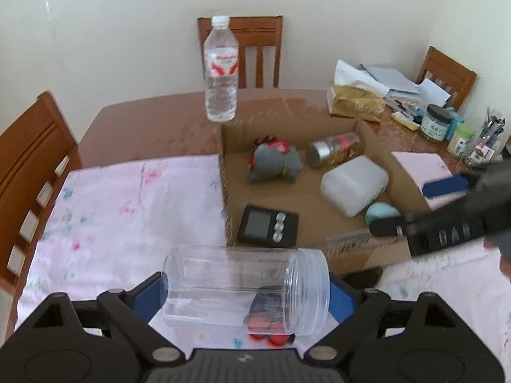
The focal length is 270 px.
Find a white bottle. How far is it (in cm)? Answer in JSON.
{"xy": [220, 45], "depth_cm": 41.5}
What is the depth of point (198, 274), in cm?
13.7
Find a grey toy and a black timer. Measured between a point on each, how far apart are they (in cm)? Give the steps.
Grey toy: at (270, 163), depth ≈ 35.0 cm
Black timer: at (264, 226), depth ≈ 31.7 cm
Gap in the image plane ≈ 8.3 cm
Depth gap = 35.0 - 31.7 = 3.3 cm
Straight-line distance = sqrt(gap in the image plane^2 + depth gap^2) = sqrt(8.3^2 + 3.3^2) = 8.9 cm
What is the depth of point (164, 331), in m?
0.251
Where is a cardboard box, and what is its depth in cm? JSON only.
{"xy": [348, 246], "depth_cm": 24.3}
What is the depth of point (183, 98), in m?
0.616
